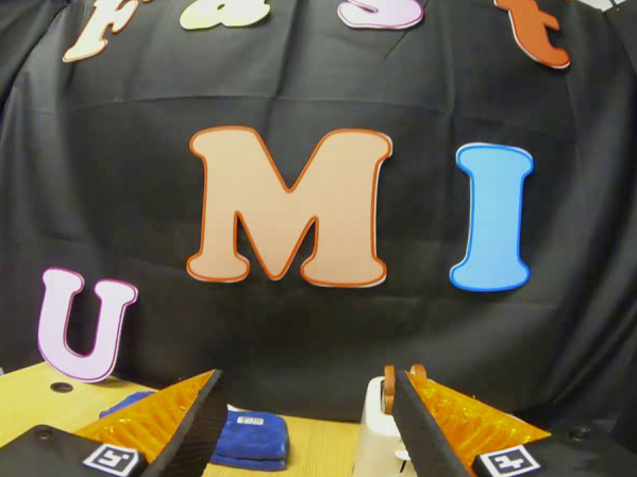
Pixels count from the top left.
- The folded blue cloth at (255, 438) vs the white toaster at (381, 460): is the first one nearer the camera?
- no
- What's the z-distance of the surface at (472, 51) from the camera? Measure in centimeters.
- 67.9 centimeters
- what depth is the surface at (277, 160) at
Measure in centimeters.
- 61.5 centimeters
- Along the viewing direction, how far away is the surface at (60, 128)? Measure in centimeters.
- 71.7 centimeters
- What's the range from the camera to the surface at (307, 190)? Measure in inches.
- 23.4 inches
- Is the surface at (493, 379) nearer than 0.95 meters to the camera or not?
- yes
